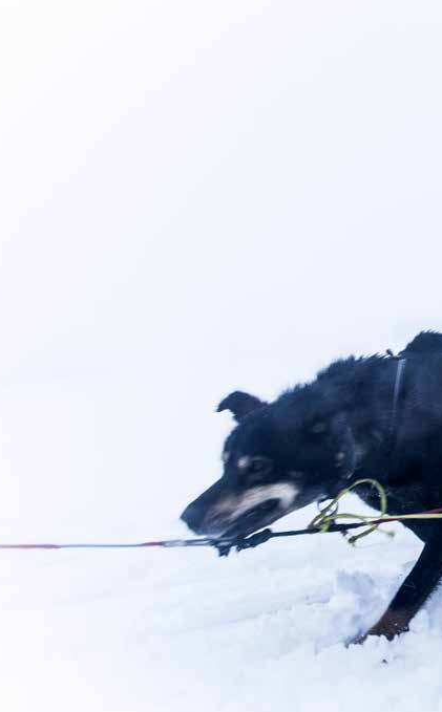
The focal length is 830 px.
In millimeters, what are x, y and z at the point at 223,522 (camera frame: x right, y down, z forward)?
(9, 719, 3563)

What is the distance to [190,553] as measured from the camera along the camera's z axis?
18.2 ft

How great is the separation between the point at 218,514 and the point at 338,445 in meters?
0.61

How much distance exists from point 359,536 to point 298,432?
553mm

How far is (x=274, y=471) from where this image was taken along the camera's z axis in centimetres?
362

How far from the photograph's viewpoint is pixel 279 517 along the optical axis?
3.75 meters

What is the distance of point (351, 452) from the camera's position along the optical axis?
12.1ft

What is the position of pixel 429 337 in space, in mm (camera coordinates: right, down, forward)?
(1037, -94, 4109)

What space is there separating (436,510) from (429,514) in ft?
0.25

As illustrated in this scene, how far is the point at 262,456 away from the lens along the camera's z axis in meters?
3.63

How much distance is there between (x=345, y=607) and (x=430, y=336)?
1.39 meters

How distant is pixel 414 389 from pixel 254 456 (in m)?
0.81

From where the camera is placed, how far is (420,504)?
144 inches

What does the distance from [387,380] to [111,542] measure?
3.18m

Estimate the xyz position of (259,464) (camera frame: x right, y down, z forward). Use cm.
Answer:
(17, 47, 363)

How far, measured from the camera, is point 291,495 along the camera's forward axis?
3640 millimetres

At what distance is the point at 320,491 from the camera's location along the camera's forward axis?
3.68 metres

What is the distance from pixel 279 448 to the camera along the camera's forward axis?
3640 mm
